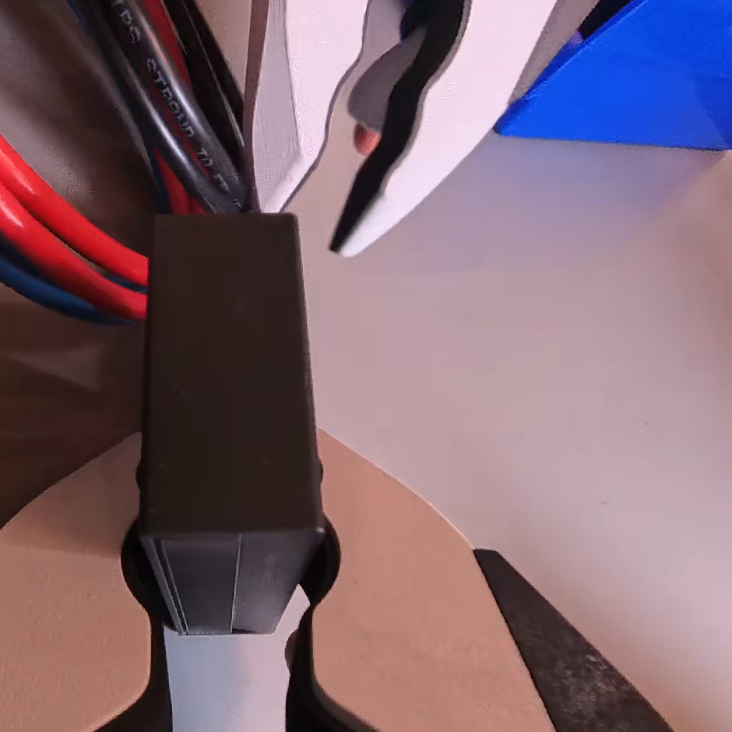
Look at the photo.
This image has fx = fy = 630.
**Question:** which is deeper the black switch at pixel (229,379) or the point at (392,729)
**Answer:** Between the black switch at pixel (229,379) and the point at (392,729), the one lying at greater depth is the black switch at pixel (229,379).

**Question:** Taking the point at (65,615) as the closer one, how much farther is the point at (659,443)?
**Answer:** The range offset of the point at (659,443) beyond the point at (65,615) is 23.8 cm.

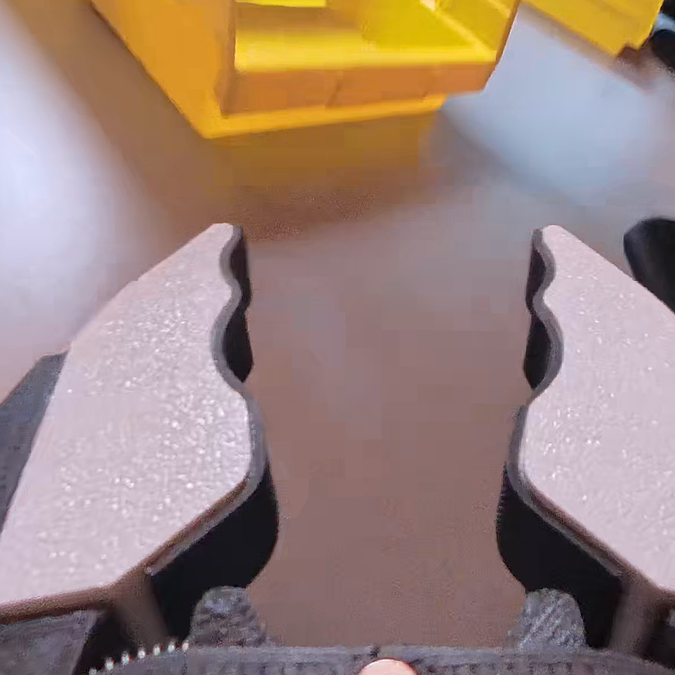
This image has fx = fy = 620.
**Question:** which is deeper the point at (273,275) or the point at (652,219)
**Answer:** Between the point at (273,275) and the point at (652,219), the one lying at greater depth is the point at (652,219).

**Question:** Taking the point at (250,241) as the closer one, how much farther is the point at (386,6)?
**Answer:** The range offset of the point at (386,6) beyond the point at (250,241) is 14.5 cm.

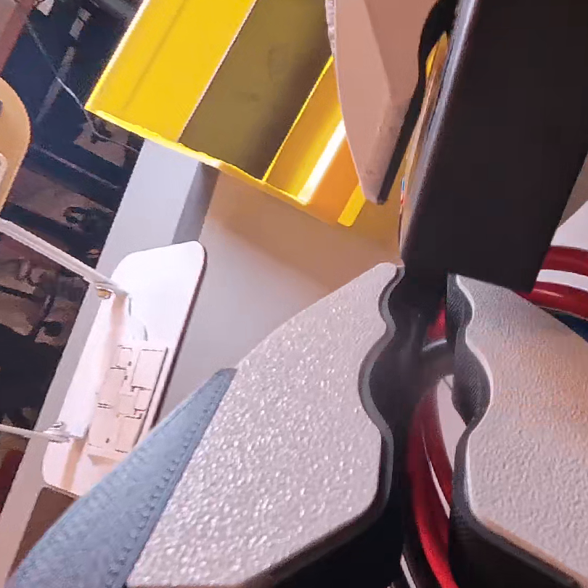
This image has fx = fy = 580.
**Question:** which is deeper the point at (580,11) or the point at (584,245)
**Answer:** Between the point at (580,11) and the point at (584,245), the one lying at greater depth is the point at (584,245).

